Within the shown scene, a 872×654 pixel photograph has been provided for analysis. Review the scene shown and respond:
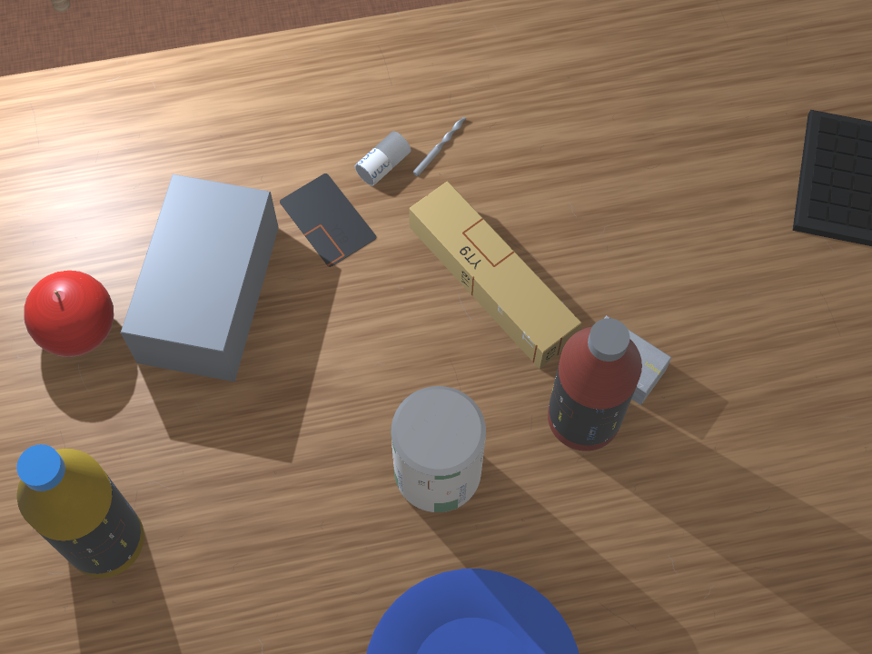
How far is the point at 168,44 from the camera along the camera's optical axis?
2.110m

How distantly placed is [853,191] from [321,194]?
49.7cm

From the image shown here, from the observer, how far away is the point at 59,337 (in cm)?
108.5

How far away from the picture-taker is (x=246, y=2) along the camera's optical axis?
84.49 inches

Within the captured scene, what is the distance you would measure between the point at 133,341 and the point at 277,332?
130 millimetres

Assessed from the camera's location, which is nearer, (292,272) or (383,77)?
(292,272)

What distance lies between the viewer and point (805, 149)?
3.990 ft

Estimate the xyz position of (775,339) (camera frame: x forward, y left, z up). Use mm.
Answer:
(1148, -304, -11)

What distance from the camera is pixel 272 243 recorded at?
3.856 ft

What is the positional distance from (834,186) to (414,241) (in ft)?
1.294

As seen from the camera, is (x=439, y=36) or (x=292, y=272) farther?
(x=439, y=36)

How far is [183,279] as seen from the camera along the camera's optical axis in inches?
43.06

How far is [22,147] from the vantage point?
1226 mm

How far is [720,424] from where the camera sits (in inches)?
43.89

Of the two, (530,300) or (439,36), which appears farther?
(439,36)

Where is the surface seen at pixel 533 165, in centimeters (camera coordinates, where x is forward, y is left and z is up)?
(122.1, -9.3, 15.3)

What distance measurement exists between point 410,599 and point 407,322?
0.826 ft
